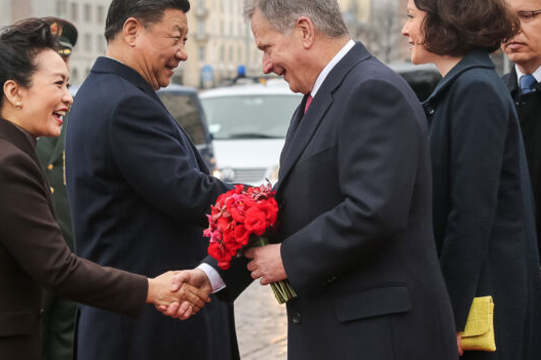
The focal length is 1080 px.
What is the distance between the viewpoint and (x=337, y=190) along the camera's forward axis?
3306 mm

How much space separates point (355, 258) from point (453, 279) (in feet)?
1.66

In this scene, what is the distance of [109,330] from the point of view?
4066 mm

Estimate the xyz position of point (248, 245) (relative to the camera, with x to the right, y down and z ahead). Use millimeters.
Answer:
(-72, 219, 3602)

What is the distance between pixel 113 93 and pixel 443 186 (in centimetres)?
129

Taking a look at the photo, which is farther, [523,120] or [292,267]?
[523,120]

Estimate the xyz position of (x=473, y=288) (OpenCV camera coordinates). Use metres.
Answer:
(0.66, 0.36, 3.56)

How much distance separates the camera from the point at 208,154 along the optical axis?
45.7 ft

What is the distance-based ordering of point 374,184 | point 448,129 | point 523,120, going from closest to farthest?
point 374,184, point 448,129, point 523,120

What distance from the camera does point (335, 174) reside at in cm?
330

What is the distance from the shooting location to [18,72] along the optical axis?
11.9 ft

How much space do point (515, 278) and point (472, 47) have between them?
81 centimetres

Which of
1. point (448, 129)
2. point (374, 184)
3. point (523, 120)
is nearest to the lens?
point (374, 184)

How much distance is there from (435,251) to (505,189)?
0.48m

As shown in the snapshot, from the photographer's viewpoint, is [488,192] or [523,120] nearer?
[488,192]

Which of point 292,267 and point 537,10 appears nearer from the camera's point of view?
point 292,267

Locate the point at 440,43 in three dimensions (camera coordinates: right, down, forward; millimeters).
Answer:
(590, -473, 3765)

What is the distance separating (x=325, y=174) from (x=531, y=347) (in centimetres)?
106

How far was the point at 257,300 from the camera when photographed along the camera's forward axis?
1144 cm

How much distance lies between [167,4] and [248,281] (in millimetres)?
1132

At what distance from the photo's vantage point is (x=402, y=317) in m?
3.24

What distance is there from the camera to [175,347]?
4129 mm

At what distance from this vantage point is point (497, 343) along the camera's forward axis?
3.66 metres
